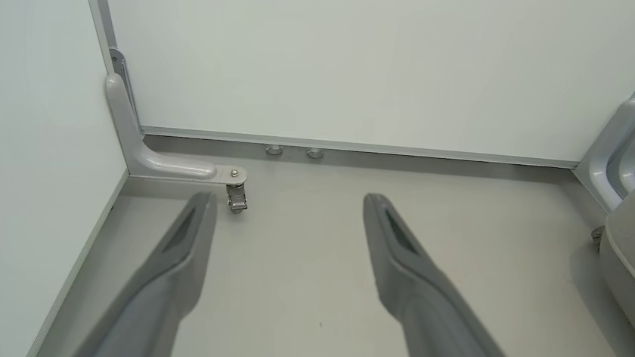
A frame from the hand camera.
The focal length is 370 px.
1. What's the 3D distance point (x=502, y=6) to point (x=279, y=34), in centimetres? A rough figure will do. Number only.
36
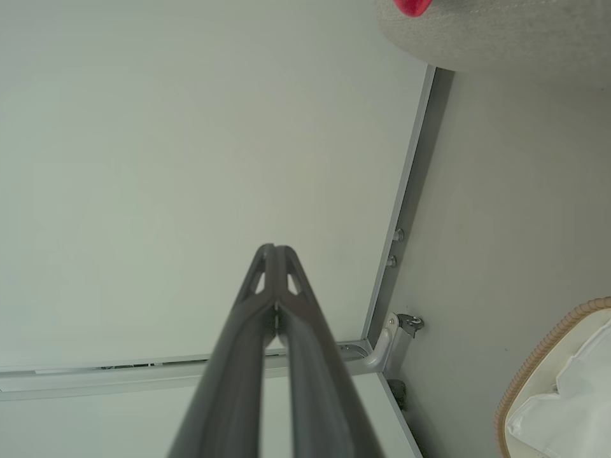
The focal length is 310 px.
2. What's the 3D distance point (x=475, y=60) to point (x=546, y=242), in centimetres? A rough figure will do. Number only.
38
